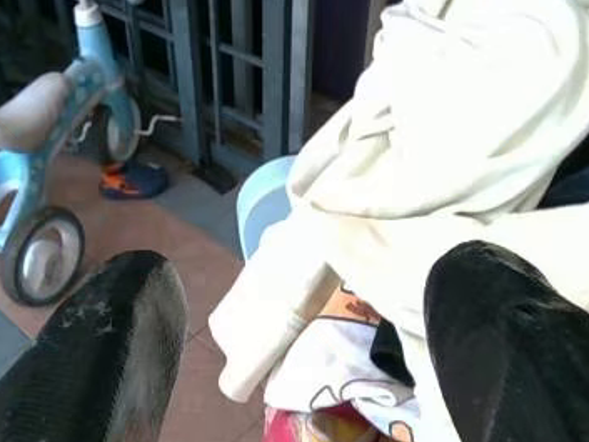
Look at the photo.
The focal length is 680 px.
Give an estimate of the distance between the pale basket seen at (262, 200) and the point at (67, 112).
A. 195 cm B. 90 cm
B.
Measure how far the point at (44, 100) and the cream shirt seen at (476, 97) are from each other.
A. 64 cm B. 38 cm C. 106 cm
C.
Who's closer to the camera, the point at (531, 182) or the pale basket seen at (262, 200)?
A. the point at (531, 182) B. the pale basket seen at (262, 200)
A.
